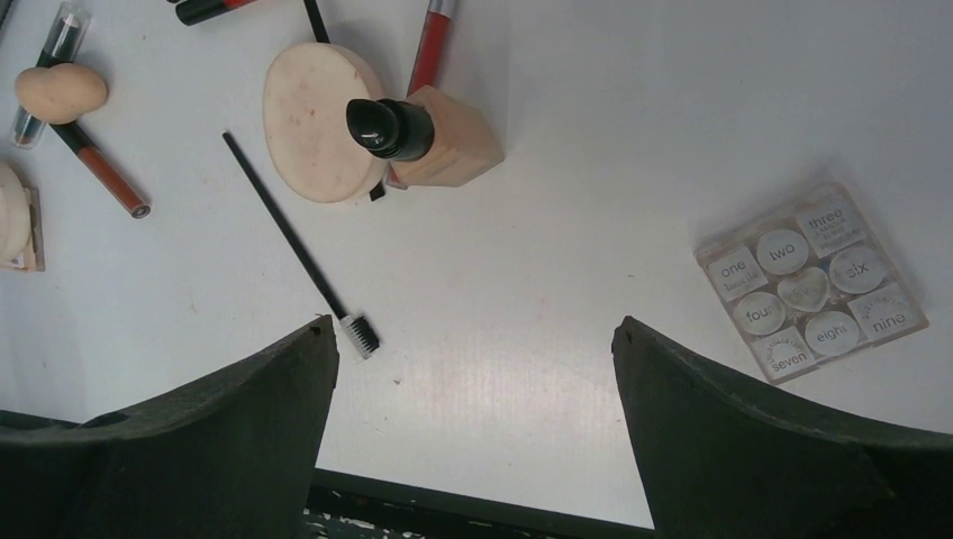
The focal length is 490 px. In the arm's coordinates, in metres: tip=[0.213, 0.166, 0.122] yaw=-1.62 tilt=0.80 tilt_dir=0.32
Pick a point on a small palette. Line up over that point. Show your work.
Small palette: pixel (818, 303)
Spot straight below the gripper: (552, 268)
Error right in the picture ≈ 0.120 m
Error up in the picture ≈ -0.007 m
Picture right, in the arm's axes = (cos(yaw), sin(yaw)) = (cos(-1.62), sin(-1.62)) = (-0.049, -0.999)
Picture up, in the arm's axes = (-sin(yaw), cos(yaw)) = (0.999, -0.049)
Move = error right × picture right + error up × picture up = 0.120 × (-0.049, -0.999) + (-0.007) × (0.999, -0.049) = (-0.013, -0.120) m
Target = tip + move = (0.213, 0.166) + (-0.013, -0.120) = (0.200, 0.046) m
Distance to move = √((-0.013)² + (-0.120)²) = 0.121 m
Already lined up (within 0.02 m)? 0.121 ≥ 0.02, so no
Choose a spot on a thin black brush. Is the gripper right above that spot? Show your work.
Thin black brush: pixel (359, 330)
Spot straight below the gripper: (552, 268)
Error right in the picture ≈ -0.119 m
Error up in the picture ≈ -0.047 m
Picture right, in the arm's axes = (cos(yaw), sin(yaw)) = (cos(-1.62), sin(-1.62)) = (-0.049, -0.999)
Picture up, in the arm's axes = (-sin(yaw), cos(yaw)) = (0.999, -0.049)
Move = error right × picture right + error up × picture up = -0.119 × (-0.049, -0.999) + (-0.047) × (0.999, -0.049) = (-0.041, 0.121) m
Target = tip + move = (0.213, 0.166) + (-0.041, 0.121) = (0.172, 0.287) m
Distance to move = √((-0.041)² + 0.121²) = 0.128 m
Lined up (within 0.02 m)? 0.128 ≥ 0.02, so no
